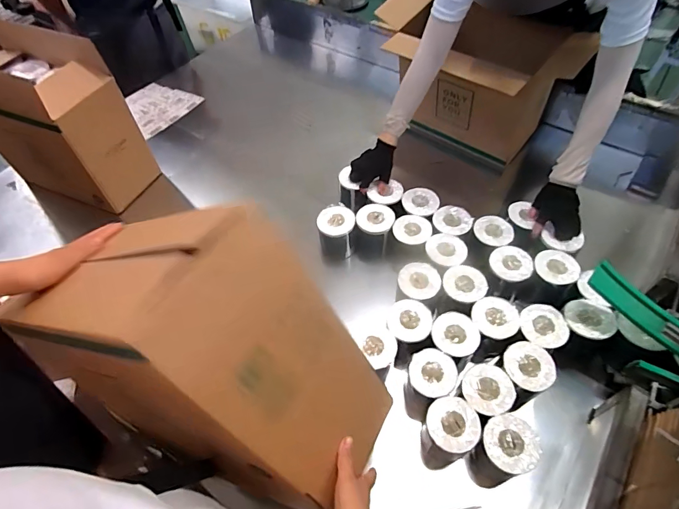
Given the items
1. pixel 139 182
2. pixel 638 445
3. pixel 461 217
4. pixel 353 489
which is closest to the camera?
pixel 353 489

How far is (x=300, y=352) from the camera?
501 millimetres

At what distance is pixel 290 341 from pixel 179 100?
1333 millimetres

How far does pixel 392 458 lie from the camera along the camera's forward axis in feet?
2.59

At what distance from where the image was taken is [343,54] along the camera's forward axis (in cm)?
164.8

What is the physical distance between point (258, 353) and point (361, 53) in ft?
4.79

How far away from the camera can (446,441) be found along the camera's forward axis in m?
0.69

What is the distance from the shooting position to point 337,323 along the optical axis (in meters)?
0.56

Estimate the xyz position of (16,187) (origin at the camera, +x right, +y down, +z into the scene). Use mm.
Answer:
(-1015, -209, 1265)

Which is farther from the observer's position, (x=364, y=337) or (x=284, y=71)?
(x=284, y=71)

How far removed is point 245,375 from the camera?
0.45m

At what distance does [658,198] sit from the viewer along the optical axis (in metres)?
1.10

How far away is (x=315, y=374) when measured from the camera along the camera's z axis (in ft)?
1.71

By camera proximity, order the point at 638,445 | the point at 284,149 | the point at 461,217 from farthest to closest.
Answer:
the point at 284,149, the point at 461,217, the point at 638,445

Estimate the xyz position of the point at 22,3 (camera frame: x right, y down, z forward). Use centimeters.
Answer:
(-141.8, -112.3, 180.2)

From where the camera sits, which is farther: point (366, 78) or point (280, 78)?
point (280, 78)

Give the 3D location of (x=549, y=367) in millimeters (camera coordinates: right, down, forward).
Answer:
(392, 212, 752)

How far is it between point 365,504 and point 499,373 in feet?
1.21

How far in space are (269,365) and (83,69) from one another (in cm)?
99.4

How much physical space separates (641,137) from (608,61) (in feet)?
1.53

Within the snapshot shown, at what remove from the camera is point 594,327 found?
0.77 meters

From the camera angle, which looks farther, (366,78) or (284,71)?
(284,71)

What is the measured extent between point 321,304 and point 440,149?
0.92 m
